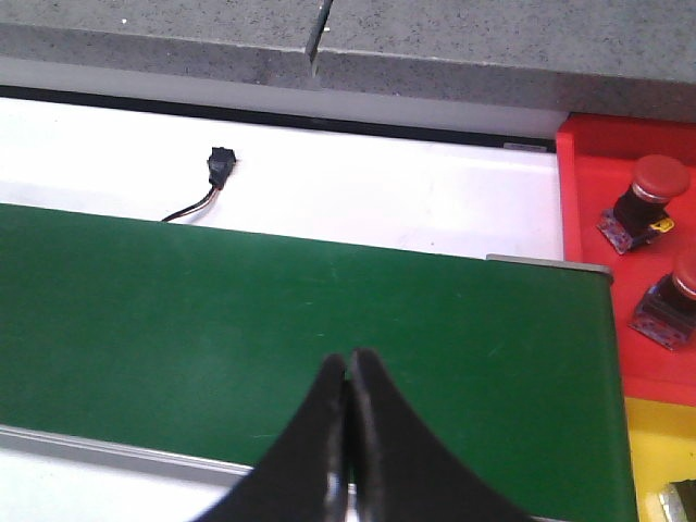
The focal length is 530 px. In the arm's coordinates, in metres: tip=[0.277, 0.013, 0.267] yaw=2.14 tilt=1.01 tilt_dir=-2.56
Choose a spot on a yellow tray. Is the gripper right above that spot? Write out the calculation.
Yellow tray: at (660, 426)
Spot straight below the gripper: below the picture
Offset right in the picture ≈ 0.189 m
Offset up in the picture ≈ 0.073 m
Picture right, in the arm's axes = (cos(yaw), sin(yaw)) = (cos(2.14), sin(2.14)) = (-0.539, 0.842)
Picture up, in the arm's axes = (-sin(yaw), cos(yaw)) = (-0.842, -0.539)
Move = offset right * picture right + offset up * picture up = 0.189 * (-0.539, 0.842) + 0.073 * (-0.842, -0.539) = (-0.163, 0.120) m
Goal = tip + move = (0.277, 0.013) + (-0.163, 0.120) = (0.114, 0.133) m
Length of the move = sqrt((-0.163)^2 + 0.120^2) = 0.202 m
Lined up (within 0.02 m)? 0.202 >= 0.02, so no
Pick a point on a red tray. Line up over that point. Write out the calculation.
Red tray: at (600, 147)
Spot straight below the gripper: below the picture
Offset right in the picture ≈ 0.214 m
Offset up in the picture ≈ 0.313 m
Picture right, in the arm's axes = (cos(yaw), sin(yaw)) = (cos(2.14), sin(2.14)) = (-0.539, 0.842)
Picture up, in the arm's axes = (-sin(yaw), cos(yaw)) = (-0.842, -0.539)
Move = offset right * picture right + offset up * picture up = 0.214 * (-0.539, 0.842) + 0.313 * (-0.842, -0.539) = (-0.379, 0.011) m
Goal = tip + move = (0.277, 0.013) + (-0.379, 0.011) = (-0.102, 0.024) m
Length of the move = sqrt((-0.379)^2 + 0.011^2) = 0.379 m
Already lined up (within 0.02 m)? 0.379 >= 0.02, so no
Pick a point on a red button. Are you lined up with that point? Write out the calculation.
Red button: at (660, 176)
Spot straight below the gripper: below the picture
Offset right in the picture ≈ 0.210 m
Offset up in the picture ≈ 0.221 m
Picture right, in the arm's axes = (cos(yaw), sin(yaw)) = (cos(2.14), sin(2.14)) = (-0.539, 0.842)
Picture up, in the arm's axes = (-sin(yaw), cos(yaw)) = (-0.842, -0.539)
Move = offset right * picture right + offset up * picture up = 0.210 * (-0.539, 0.842) + 0.221 * (-0.842, -0.539) = (-0.299, 0.058) m
Goal = tip + move = (0.277, 0.013) + (-0.299, 0.058) = (-0.022, 0.071) m
Length of the move = sqrt((-0.299)^2 + 0.058^2) = 0.305 m
Lined up (within 0.02 m)? 0.305 >= 0.02, so no
